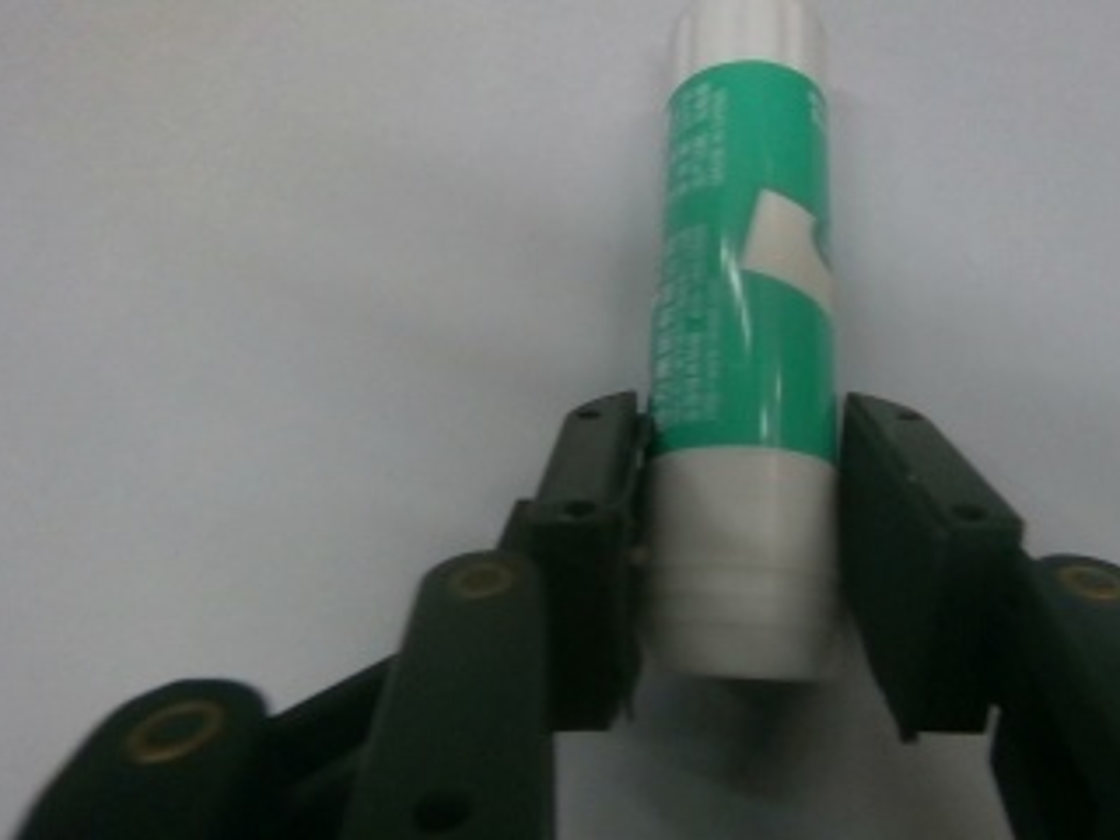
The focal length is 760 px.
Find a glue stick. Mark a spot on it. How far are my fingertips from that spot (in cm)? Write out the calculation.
Where the fingertips would meet: pixel (724, 464), depth ~ 11.2 cm
Glue stick: pixel (740, 579), depth ~ 7.5 cm
Forward = object depth - fingertip depth = 7.5 - 11.2 = -3.7 cm
Right of the fingertips ~ -0.1 cm
Down from the fingertips ~ 0.9 cm
Straight-line distance = sqrt(forward**2 + right**2 + down**2) = sqrt((-3.7)**2 + (-0.1)**2 + 0.9**2) = 3.8 cm
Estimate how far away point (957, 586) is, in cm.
6.6
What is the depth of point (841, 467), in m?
0.085
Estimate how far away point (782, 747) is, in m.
0.102
